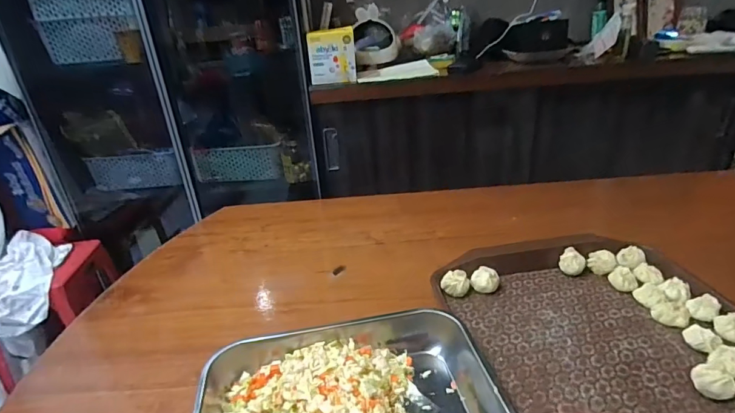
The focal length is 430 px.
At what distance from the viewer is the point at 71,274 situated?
4.429ft

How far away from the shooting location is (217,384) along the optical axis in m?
0.398

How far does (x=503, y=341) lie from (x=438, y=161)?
1099 millimetres

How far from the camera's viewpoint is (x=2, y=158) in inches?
55.69

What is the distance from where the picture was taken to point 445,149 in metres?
1.488

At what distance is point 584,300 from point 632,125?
131.8 cm

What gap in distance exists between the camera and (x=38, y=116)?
1.461m

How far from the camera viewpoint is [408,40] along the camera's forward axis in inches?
62.25

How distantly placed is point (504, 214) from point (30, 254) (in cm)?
144.1

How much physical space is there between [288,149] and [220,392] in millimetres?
1209

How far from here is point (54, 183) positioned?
1.483m

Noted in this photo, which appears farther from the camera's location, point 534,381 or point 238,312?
point 238,312

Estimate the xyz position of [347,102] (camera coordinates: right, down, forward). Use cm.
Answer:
(-6.5, -34.6, 142.3)

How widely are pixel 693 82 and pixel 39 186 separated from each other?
2.271m

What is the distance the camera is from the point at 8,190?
1429 mm

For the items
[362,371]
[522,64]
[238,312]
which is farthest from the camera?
[522,64]

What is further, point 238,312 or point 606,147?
point 606,147

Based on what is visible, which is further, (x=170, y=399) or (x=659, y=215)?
(x=659, y=215)

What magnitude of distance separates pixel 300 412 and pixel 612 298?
0.375 metres

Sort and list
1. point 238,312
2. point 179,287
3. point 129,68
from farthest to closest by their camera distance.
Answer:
1. point 129,68
2. point 179,287
3. point 238,312

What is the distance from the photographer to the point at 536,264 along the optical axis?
56.3 centimetres

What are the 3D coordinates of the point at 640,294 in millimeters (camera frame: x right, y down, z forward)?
(316, 102, 496)

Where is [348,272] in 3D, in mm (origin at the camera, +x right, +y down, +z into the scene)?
(-27, 93, 594)
